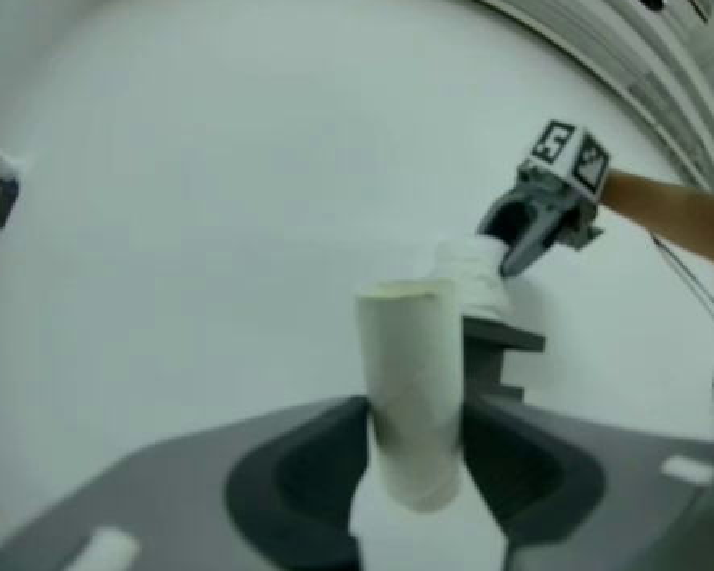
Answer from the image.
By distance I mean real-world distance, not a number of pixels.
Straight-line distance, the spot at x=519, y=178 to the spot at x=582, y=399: 43 cm.
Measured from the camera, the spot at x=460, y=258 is 26 cm away.
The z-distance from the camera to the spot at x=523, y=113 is 46 cm.
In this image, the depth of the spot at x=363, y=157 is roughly 38 cm.
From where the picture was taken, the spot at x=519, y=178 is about 25 cm away.
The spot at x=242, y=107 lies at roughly 38 cm from the camera.
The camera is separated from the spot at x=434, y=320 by 7 cm.
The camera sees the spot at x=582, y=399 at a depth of 31 cm.
